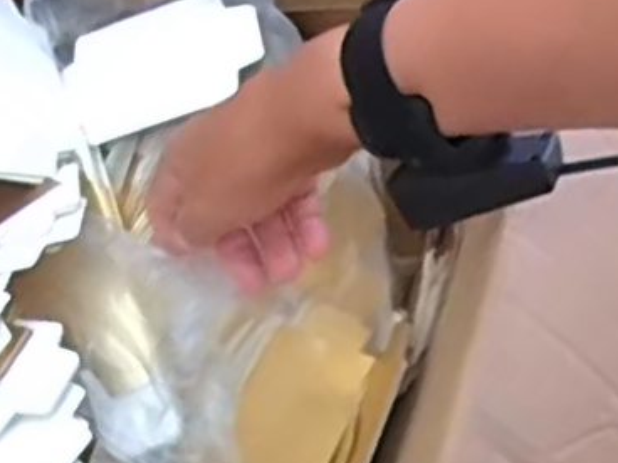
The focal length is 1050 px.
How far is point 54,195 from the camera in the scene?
0.557 metres

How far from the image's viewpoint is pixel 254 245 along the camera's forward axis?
0.544 metres

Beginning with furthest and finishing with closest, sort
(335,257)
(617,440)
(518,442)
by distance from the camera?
(335,257), (617,440), (518,442)

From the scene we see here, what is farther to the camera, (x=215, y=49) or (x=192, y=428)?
(x=215, y=49)

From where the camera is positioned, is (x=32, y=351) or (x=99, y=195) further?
(x=99, y=195)

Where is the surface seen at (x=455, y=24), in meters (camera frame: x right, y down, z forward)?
(0.050, -0.070, 0.357)

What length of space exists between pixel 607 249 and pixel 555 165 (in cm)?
10.3

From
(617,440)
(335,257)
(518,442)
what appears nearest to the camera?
(518,442)

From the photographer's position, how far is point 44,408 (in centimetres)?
50.7

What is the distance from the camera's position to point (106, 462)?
0.544m

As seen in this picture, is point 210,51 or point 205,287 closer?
point 205,287

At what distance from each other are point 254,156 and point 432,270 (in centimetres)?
16.7

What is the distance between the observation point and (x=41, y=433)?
1.639 ft

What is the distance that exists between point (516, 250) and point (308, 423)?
199mm

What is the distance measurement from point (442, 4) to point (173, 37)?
11.40 inches

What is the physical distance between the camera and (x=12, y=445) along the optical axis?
1.627 feet

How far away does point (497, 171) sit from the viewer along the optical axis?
43.1 centimetres

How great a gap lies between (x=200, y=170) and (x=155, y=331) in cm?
10.1

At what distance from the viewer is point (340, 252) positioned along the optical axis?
0.584 metres

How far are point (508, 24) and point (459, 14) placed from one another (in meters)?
0.019

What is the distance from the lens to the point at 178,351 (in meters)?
0.530

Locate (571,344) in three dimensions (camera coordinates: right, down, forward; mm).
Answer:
(120, 52, 483)

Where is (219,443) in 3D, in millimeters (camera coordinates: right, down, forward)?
(-47, 112, 554)
